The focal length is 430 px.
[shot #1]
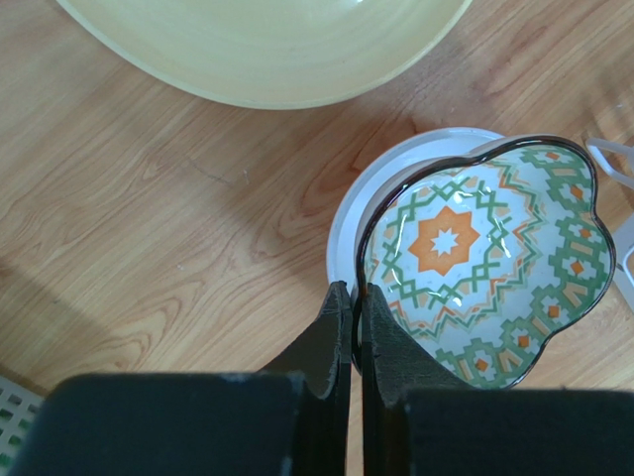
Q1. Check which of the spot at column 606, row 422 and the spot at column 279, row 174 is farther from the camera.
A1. the spot at column 279, row 174

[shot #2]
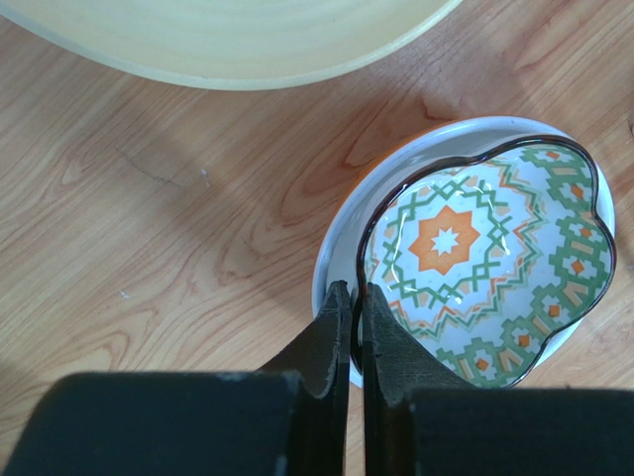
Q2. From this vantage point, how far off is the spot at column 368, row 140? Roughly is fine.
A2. 18 centimetres

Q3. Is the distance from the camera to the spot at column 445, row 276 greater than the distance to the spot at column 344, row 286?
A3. yes

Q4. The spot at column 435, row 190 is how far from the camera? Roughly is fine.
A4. 15 centimetres

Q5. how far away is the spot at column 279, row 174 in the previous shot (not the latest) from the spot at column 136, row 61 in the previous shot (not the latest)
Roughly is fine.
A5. 9 centimetres

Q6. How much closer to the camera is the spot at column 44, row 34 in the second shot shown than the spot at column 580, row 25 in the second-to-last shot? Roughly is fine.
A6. 10 centimetres

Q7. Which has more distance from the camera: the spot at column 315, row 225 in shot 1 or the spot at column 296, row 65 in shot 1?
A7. the spot at column 315, row 225 in shot 1

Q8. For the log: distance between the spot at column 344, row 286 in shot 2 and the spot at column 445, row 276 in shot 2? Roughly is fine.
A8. 5 centimetres

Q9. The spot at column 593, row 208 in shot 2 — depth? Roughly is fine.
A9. 14 centimetres

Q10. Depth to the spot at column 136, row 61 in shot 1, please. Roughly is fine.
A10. 17 centimetres

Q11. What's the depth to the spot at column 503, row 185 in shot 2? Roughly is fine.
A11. 15 centimetres

